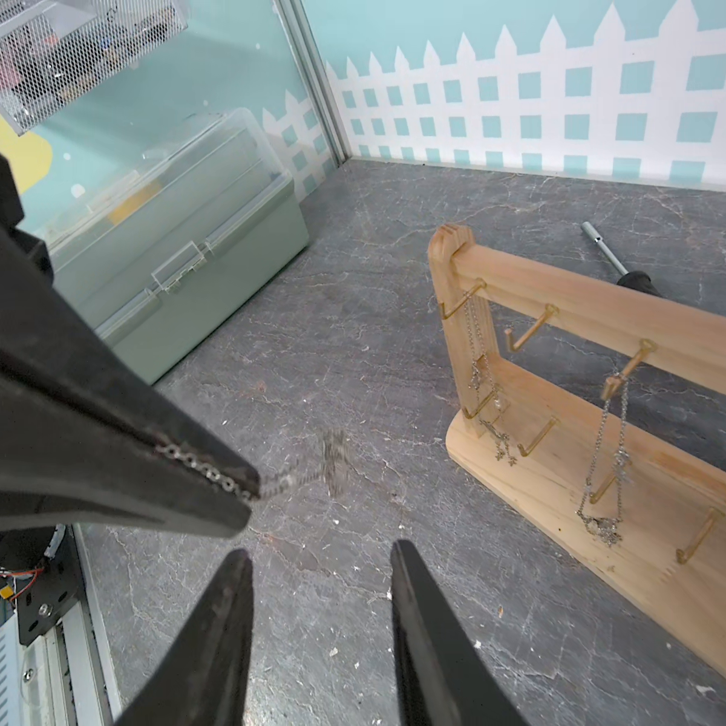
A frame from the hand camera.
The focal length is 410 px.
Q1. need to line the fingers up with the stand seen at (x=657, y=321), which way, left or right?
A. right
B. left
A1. A

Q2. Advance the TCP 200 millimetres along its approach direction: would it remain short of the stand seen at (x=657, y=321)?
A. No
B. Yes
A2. A

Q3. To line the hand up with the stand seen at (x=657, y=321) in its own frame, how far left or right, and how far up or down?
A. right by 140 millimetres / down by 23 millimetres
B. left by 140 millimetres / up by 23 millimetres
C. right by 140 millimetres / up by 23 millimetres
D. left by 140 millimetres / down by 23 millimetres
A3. C

